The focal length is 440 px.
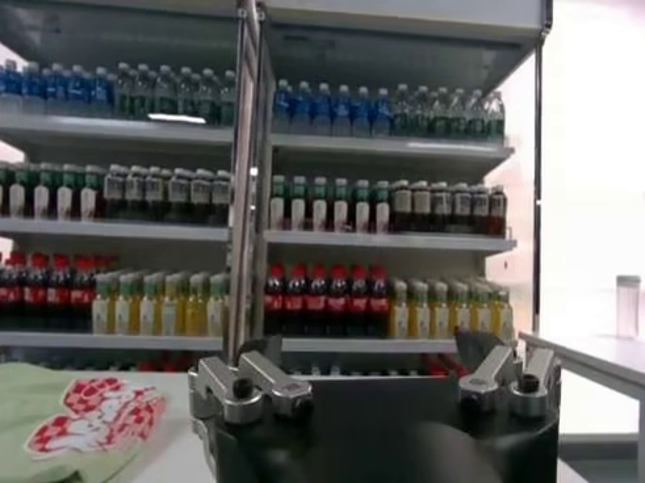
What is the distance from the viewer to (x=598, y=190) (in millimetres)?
2034

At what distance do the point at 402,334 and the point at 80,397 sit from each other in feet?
3.618

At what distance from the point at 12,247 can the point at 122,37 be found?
36.08 inches

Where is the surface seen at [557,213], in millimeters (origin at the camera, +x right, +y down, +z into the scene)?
(1145, -138, 2022)

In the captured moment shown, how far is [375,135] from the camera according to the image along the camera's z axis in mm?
1574

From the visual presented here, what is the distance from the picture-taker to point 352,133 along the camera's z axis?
5.172ft

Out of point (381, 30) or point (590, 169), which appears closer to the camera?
point (381, 30)

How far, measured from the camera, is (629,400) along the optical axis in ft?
6.710

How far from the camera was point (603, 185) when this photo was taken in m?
2.036

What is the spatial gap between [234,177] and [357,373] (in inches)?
31.86

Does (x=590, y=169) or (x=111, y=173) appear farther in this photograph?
(x=590, y=169)

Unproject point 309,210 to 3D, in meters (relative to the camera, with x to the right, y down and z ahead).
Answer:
(-0.042, -0.106, 1.518)

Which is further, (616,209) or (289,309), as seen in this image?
(616,209)

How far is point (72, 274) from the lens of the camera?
1.470m

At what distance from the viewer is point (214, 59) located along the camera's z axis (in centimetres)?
166.4

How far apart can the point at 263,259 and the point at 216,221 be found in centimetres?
21.5

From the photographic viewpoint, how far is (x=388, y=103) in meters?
1.552

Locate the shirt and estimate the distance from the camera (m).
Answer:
(29, 415), 0.478 m
